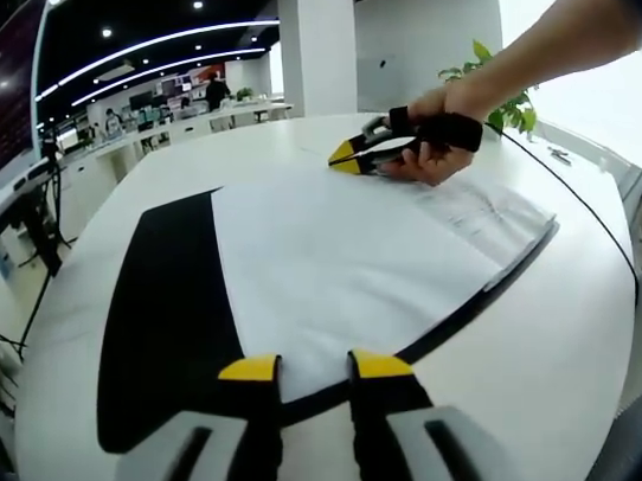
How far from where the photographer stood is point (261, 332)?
0.135 m

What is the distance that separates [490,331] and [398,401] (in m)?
0.101

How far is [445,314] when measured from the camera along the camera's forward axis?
134 mm

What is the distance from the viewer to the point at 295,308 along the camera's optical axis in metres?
0.149

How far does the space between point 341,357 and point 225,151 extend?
1.830 feet

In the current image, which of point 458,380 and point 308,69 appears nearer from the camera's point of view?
point 458,380

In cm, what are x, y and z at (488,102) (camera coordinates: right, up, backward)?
(16.7, 13.7, -17.8)

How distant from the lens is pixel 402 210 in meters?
0.235

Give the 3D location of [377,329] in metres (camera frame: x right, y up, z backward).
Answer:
(0.032, -0.050, -0.132)

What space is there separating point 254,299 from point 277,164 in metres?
0.306

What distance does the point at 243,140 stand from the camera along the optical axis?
0.637 m

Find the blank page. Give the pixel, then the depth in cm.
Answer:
(336,254), 18.9 cm

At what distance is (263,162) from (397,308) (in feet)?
1.205

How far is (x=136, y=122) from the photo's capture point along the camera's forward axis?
12.322 feet

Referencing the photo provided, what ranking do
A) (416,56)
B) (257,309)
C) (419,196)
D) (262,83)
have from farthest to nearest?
(262,83) → (416,56) → (419,196) → (257,309)

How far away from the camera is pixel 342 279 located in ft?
0.548

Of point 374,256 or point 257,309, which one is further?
point 374,256

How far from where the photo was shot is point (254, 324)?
0.140 meters
